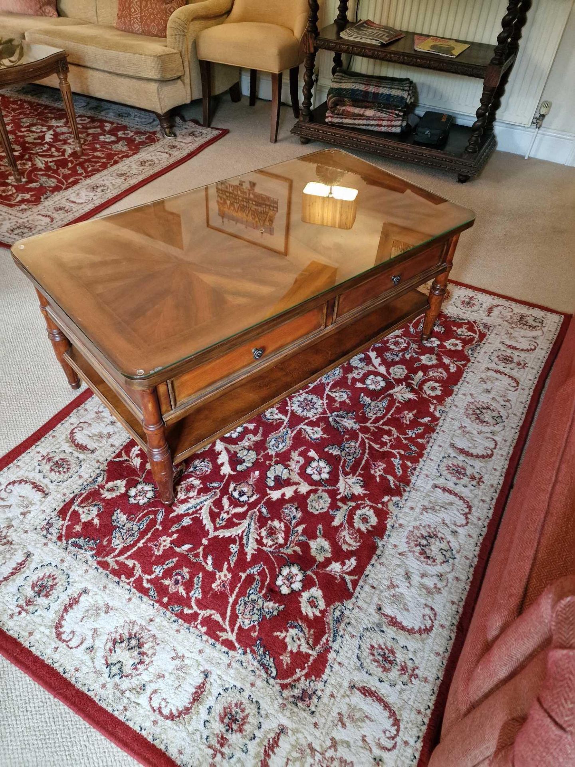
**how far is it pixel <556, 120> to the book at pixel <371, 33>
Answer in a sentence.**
The distance is about 3.3 ft.

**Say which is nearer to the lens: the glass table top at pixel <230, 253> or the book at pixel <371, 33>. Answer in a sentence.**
The glass table top is in front.

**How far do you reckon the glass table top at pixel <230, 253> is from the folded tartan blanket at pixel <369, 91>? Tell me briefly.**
Approximately 5.8 ft.

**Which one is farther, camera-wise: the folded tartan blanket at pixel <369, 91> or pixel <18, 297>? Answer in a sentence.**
I'd go with the folded tartan blanket at pixel <369, 91>.

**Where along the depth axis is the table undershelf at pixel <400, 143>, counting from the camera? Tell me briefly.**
Estimated at 11.1 ft.

